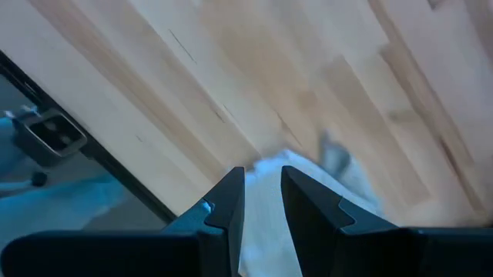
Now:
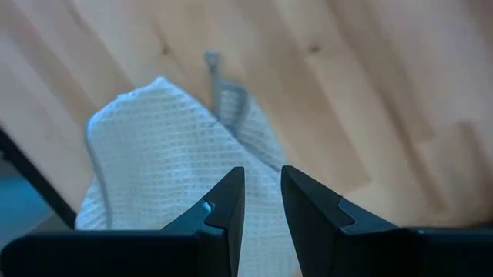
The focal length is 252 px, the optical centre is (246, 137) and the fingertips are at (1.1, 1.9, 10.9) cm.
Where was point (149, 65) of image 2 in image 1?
[270, 137]
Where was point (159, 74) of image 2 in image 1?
[279, 143]
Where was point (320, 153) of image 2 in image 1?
[397, 184]
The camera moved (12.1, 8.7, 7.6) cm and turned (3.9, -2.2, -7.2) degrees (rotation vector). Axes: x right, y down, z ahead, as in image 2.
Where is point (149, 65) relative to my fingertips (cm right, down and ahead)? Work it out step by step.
Same point in image 1: (270, 137)
Lens distortion: small
With the camera's turn undone = (270, 137) rotated by (-3.9, 2.2, 7.2) degrees = (279, 158)
Parallax in x = 279 − 149 = 130 px
Pixels from centre = 279 − 246 = 33 px
Depth = (focal length × move right − pixels from centre × move ahead) / parallax = (252 × 12.1 − 33 × 7.6) / 130 = (3049.2 − 250.8) / 130 = 2798.4 / 130 = 21.5 cm
Right of the camera = (x − centre x) × depth / focal length = (149 − 246) × 21.5 / 252 = -8.3 cm
Down from the camera = (y − centre y) × depth / focal length = (65 − 137) × 21.5 / 252 = -6.1 cm
From the fingertips = (right, down, depth) − fingertips = (-8.3, -6.1, 21.5) − (1.1, 1.9, 10.9) = (-9.4, -8.0, 10.6) cm
Would closing now pinch that exact spot? no
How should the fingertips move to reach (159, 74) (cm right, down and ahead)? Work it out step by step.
Same point in image 1: (279, 143)
Lens distortion: small
With the camera's turn undone = (279, 143) rotated by (-3.9, 2.2, 7.2) degrees = (287, 165)
Parallax in x = 287 − 159 = 128 px
Pixels from centre = 287 − 246 = 41 px
Depth = (focal length × move right − pixels from centre × move ahead) / parallax = (252 × 12.1 − 41 × 7.6) / 128 = (3049.2 − 311.6) / 128 = 2737.6 / 128 = 21.4 cm
Right of the camera = (x − centre x) × depth / focal length = (159 − 246) × 21.4 / 252 = -7.4 cm
Down from the camera = (y − centre y) × depth / focal length = (74 − 137) × 21.4 / 252 = -5.3 cm
From the fingertips = (right, down, depth) − fingertips = (-7.4, -5.3, 21.4) − (1.1, 1.9, 10.9) = (-8.5, -7.2, 10.5) cm
Would closing now pinch that exact spot? no
